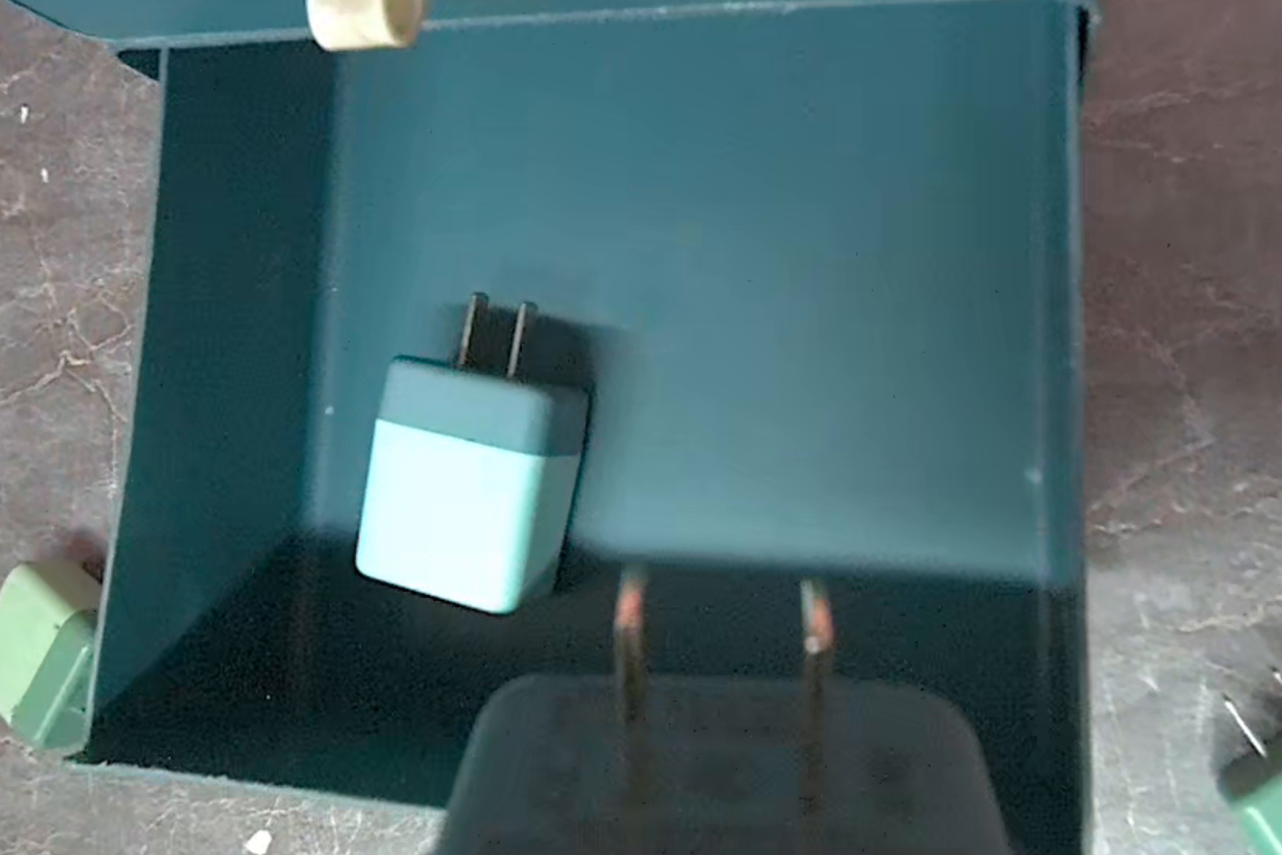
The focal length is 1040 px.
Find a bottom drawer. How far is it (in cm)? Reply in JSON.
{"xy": [773, 206], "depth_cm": 23.4}
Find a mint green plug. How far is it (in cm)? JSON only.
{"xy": [30, 659], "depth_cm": 33.8}
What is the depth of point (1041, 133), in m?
0.209
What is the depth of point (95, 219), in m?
0.400
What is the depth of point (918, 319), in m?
0.222
